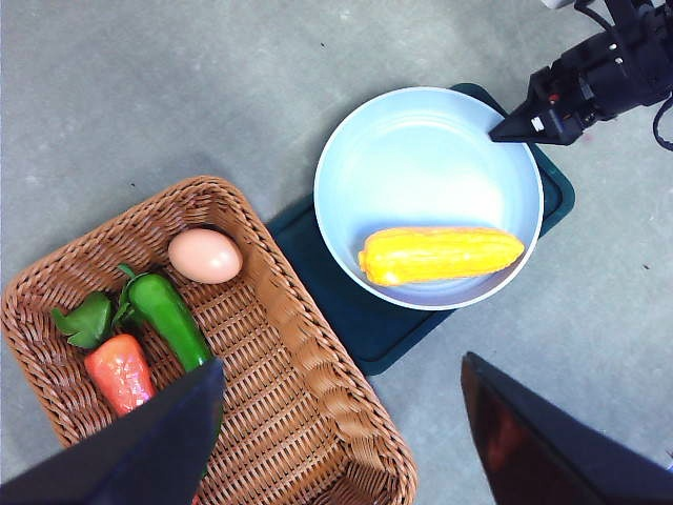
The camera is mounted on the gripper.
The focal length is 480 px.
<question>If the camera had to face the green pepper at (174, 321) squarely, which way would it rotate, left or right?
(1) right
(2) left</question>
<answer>2</answer>
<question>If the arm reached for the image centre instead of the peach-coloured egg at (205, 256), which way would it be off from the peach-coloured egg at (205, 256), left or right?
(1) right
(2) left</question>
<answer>1</answer>
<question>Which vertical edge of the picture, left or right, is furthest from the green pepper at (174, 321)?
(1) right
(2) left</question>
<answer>1</answer>
